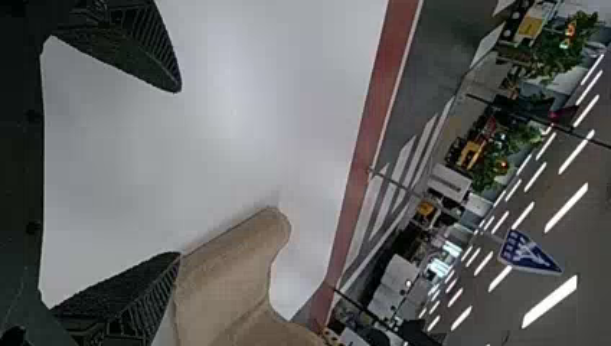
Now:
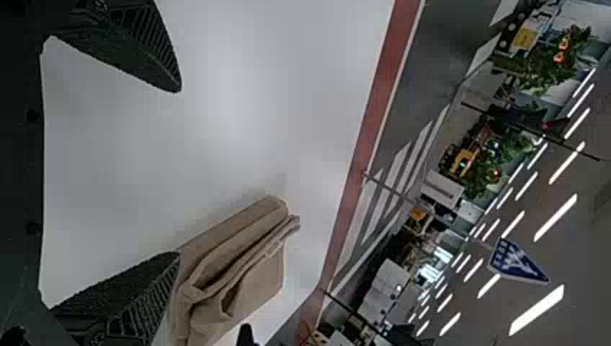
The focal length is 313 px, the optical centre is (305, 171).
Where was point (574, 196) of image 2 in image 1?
[585, 185]
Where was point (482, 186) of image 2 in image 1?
[489, 179]
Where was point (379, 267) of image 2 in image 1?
[388, 263]
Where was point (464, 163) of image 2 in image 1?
[471, 156]
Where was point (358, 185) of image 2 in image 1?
[363, 180]
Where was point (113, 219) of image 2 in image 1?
[97, 206]
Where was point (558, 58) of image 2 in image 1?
[564, 45]
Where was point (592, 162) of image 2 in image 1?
[604, 150]
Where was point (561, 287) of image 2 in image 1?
[574, 278]
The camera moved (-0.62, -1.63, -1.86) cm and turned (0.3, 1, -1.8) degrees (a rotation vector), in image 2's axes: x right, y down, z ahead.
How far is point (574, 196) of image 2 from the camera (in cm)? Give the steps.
In image 1: (585, 185)
Lens distortion: small
Corrected for the turn = (585, 185) rotated by (-0.3, -1, 1.8) degrees = (575, 195)
Shift in x = 575 − 574 = 1 px, too small to triangulate
Estimated depth ≈ 489.0 cm
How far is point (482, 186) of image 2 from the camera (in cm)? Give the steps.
In image 1: (489, 179)
Lens distortion: small
Corrected for the turn = (489, 179) rotated by (-0.3, -1, 1.8) degrees = (481, 186)
Shift in x = 481 − 482 = -1 px, too small to triangulate
Estimated depth ≈ 822.6 cm
